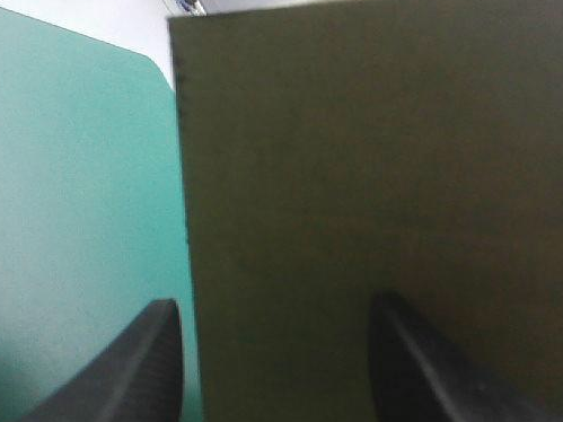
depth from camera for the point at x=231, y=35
About 11.5cm
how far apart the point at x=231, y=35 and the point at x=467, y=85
About 4.8cm
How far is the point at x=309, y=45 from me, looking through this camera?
About 11.0cm
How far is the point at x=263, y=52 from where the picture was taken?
About 11.4cm
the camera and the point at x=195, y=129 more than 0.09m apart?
Yes
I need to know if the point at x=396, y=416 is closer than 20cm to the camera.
Yes
